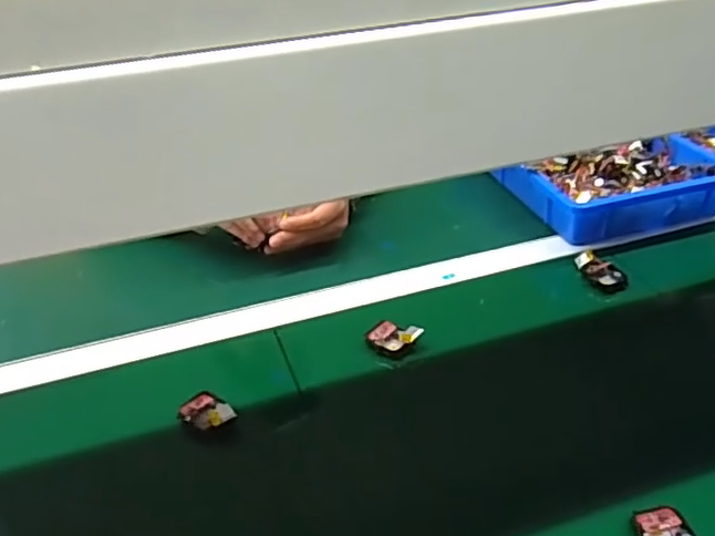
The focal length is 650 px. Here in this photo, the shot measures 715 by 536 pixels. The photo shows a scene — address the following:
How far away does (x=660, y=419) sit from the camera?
1.539 metres

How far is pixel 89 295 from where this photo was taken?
752 millimetres

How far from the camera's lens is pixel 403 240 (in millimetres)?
825

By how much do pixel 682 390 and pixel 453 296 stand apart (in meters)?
1.104

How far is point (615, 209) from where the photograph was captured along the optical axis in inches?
30.24

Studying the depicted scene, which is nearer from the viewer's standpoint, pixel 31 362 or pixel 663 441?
pixel 31 362

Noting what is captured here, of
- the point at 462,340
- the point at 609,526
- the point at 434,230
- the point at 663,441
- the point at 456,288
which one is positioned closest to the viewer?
the point at 609,526

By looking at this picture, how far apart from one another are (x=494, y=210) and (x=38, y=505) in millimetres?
685

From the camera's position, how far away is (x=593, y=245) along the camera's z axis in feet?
2.525

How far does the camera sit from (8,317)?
28.29 inches

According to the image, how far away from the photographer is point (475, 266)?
75.3cm

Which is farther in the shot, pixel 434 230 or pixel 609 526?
pixel 434 230

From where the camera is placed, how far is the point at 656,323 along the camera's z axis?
1.563 m

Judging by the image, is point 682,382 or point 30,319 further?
point 682,382

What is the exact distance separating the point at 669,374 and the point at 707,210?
0.866 metres

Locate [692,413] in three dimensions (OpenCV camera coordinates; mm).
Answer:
(796, 346, 1543)

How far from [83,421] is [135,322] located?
122 mm

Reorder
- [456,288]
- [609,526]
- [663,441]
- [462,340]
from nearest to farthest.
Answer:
[609,526] → [462,340] → [456,288] → [663,441]

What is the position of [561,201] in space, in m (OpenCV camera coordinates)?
(0.242, -0.079, 0.768)

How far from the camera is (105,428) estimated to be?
748 millimetres

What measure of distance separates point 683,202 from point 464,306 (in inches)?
12.65

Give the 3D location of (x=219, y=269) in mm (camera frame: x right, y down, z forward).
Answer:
(-168, 2, 790)

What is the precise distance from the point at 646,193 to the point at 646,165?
117mm
